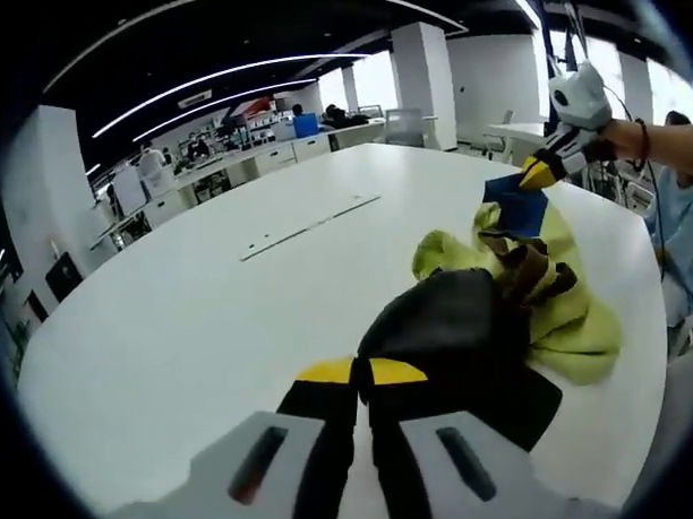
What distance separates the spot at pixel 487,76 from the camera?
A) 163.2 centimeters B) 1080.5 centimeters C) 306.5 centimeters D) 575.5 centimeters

C

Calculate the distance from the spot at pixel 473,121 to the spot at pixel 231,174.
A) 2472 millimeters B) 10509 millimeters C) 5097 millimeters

C

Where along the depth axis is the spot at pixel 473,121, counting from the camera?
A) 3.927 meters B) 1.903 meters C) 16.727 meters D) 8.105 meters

A

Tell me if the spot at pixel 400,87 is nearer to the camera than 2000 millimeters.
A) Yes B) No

B

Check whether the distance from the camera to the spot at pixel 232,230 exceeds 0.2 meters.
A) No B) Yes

B

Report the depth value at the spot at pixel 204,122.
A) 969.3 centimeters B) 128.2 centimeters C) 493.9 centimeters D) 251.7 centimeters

C

